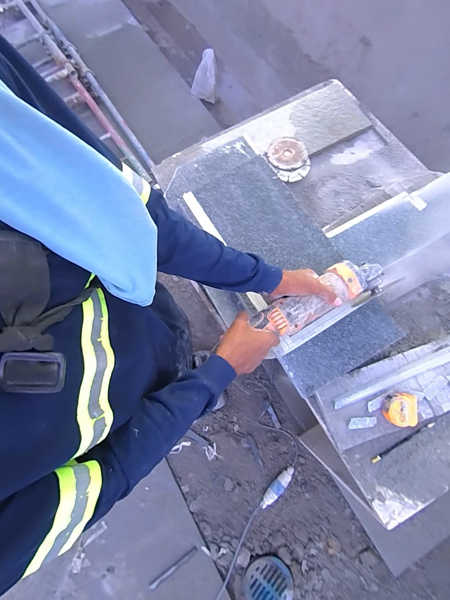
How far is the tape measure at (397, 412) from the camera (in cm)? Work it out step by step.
Edge pixels: (381, 410), (417, 410)
True size parallel to the image plane ≈ 7.0 cm
Apparent size = 417 − 381 = 36 px
Focal length ≈ 270 px
Distance from the camera = focal length × true size / apparent size = 270 × 7.0 / 36 = 52.5 cm
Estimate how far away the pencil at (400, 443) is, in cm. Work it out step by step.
Edge pixels: (371, 462), (434, 421)
True size parallel to the image plane ≈ 14.7 cm
Apparent size = √((434 − 371)² + (462 − 421)²) = 75 px
Distance from the camera = focal length × true size / apparent size = 270 × 14.7 / 75 = 52.9 cm
